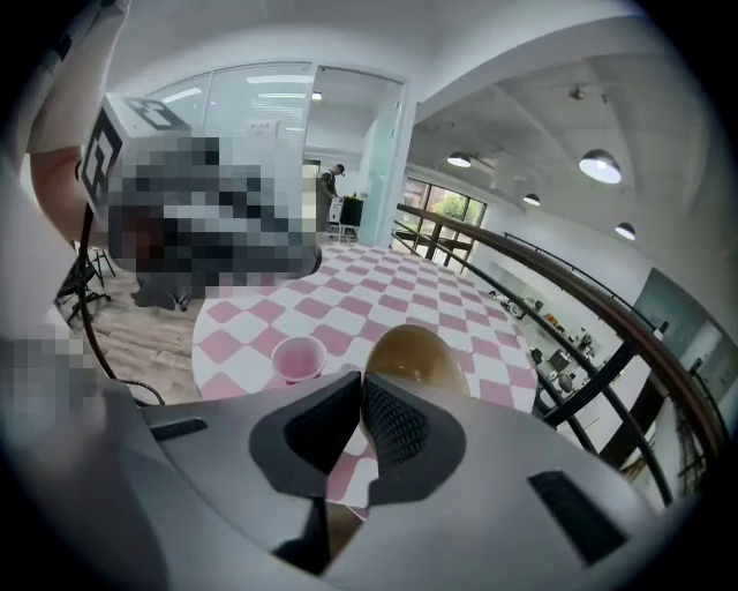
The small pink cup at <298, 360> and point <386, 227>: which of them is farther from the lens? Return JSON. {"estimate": "point <386, 227>"}
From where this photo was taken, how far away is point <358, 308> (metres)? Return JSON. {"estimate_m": 0.473}
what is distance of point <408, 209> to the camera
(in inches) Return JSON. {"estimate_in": 73.9}
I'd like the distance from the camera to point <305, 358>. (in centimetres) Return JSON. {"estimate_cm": 26.7}
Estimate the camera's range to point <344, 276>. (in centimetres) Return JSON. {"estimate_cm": 62.7}
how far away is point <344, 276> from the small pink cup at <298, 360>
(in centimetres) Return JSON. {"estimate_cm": 40.0}
